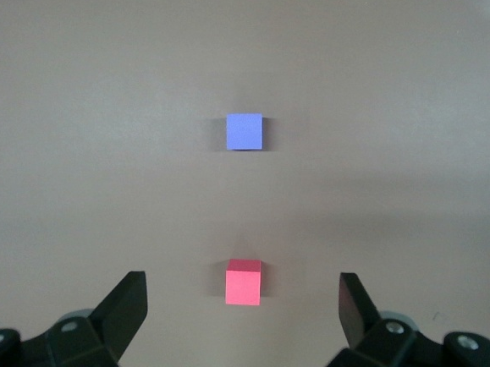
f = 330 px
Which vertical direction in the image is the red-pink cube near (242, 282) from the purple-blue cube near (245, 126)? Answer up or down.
Down
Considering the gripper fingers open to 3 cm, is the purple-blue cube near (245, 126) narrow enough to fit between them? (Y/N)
N
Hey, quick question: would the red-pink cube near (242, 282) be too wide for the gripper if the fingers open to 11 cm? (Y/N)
N
